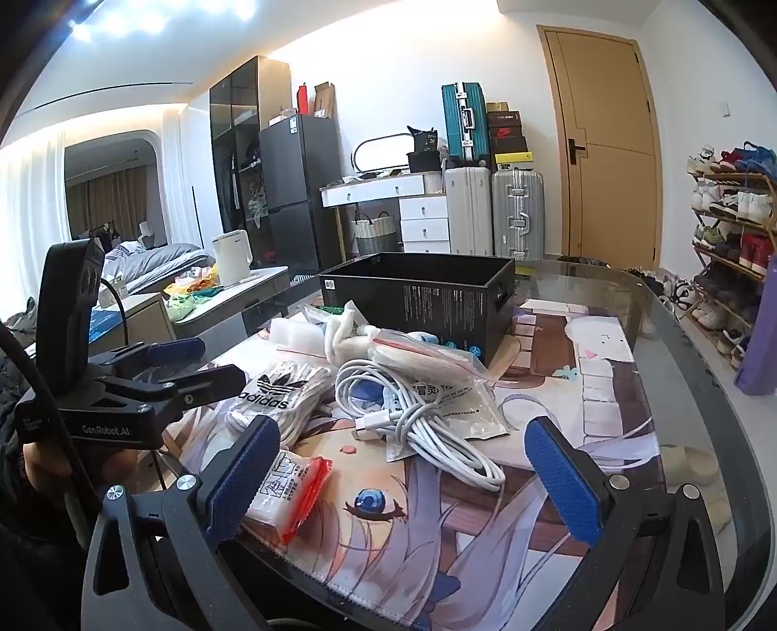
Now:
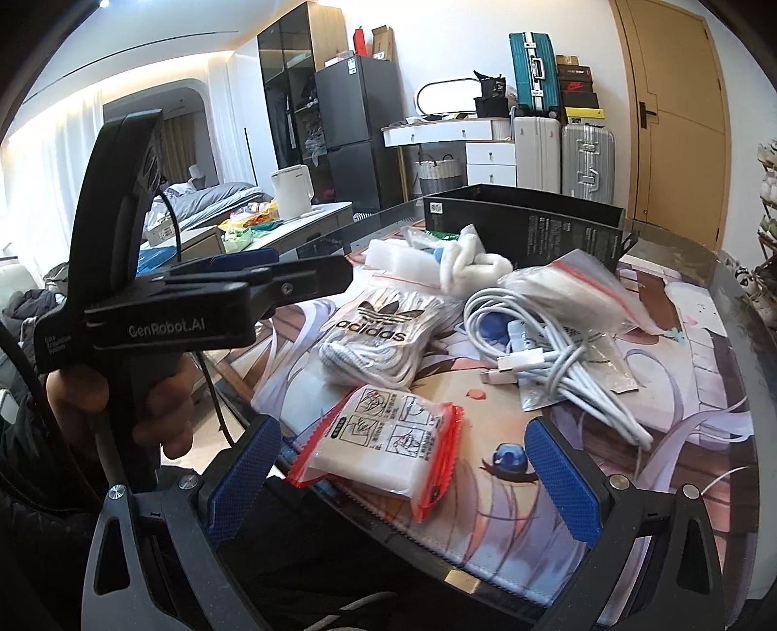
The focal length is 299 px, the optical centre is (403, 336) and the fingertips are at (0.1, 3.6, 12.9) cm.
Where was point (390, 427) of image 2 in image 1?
[265, 475]
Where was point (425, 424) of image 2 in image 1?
[290, 473]
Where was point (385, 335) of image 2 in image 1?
[273, 404]
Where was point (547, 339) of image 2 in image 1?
[399, 399]
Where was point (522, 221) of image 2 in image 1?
[399, 290]
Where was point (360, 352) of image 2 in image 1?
[253, 418]
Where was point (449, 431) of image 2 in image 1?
[315, 479]
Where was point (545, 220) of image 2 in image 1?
[417, 288]
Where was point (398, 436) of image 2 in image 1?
[269, 482]
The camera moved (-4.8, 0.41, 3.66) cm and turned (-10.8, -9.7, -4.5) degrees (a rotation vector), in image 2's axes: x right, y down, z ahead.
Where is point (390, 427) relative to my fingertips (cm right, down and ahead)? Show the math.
Match in image 1: (265, 475)
Lens distortion: too large to triangulate
Depth ≈ 11.9 cm
Right of the camera ≈ -0.5 cm
Down from the camera ≈ 3.8 cm
From the fingertips = (right, down, depth) - fingertips = (-0.5, 3.8, 11.9) - (0.1, 3.6, 12.9) = (-0.6, 0.2, -1.0) cm
Between the fingers? yes
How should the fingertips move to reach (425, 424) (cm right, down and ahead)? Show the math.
Match in image 1: (290, 473)
Lens distortion: too large to triangulate
Depth ≈ 12.0 cm
Right of the camera = (x - centre x) × depth / focal length = (425 - 403) × 12.0 / 299 = 0.9 cm
Down from the camera = (y - centre y) × depth / focal length = (424 - 336) × 12.0 / 299 = 3.5 cm
From the fingertips = (right, down, depth) - fingertips = (0.9, 3.5, 12.0) - (0.1, 3.6, 12.9) = (0.8, -0.1, -0.9) cm
Between the fingers? yes
